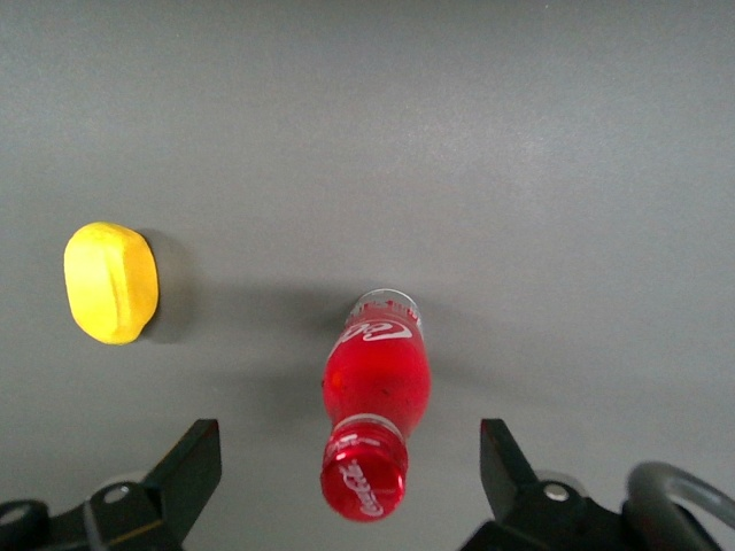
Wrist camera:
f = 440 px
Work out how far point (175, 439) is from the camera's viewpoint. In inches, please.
Approximately 13.0in.

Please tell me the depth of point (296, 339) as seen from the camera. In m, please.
The depth is 0.313m.

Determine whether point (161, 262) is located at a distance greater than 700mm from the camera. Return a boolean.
false

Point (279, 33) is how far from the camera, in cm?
Its depth is about 28.2cm.

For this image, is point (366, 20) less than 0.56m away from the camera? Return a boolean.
true

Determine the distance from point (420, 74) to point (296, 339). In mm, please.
approx 196mm

